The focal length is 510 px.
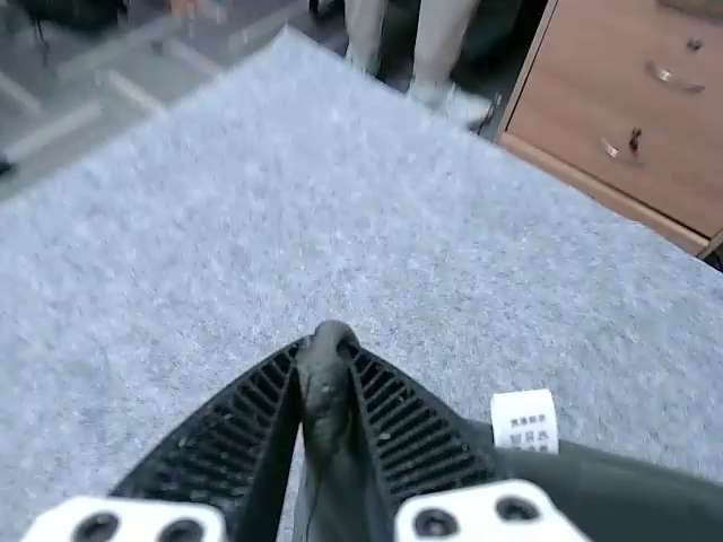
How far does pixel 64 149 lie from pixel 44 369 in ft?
3.91

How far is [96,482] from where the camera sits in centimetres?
30.4

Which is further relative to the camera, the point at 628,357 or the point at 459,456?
the point at 628,357

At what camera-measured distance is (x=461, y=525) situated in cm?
7.0

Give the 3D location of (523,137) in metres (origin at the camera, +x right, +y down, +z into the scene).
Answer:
(0.379, -0.280, 1.120)

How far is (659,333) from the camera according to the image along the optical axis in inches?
14.63

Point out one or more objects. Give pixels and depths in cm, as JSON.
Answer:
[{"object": "table", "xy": [227, 192], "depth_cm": 44.0}]

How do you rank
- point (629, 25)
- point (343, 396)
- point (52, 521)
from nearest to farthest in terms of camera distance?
point (52, 521) → point (343, 396) → point (629, 25)

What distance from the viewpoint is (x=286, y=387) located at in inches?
4.33

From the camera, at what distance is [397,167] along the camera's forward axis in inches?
18.16

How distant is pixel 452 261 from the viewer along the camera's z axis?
0.40m

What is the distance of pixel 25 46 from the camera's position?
5.255ft

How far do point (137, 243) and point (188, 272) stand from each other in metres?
0.05

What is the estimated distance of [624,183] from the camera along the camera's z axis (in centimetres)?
102.1

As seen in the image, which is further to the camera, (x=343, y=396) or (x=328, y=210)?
(x=328, y=210)

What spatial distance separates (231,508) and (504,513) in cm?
4.1

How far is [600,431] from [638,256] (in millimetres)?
156

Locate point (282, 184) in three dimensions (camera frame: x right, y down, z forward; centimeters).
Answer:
(-5.8, -7.1, 44.6)
